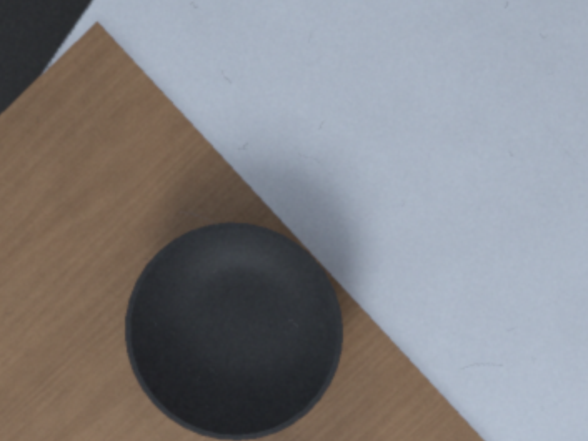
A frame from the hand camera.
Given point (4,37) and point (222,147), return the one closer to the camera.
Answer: point (222,147)
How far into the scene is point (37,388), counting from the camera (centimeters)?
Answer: 37.7
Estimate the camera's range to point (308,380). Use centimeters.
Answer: 34.2
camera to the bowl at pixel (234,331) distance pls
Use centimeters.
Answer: 35.8
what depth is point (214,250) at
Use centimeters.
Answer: 35.3
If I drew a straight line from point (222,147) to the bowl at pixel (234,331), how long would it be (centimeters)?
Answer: 10.0
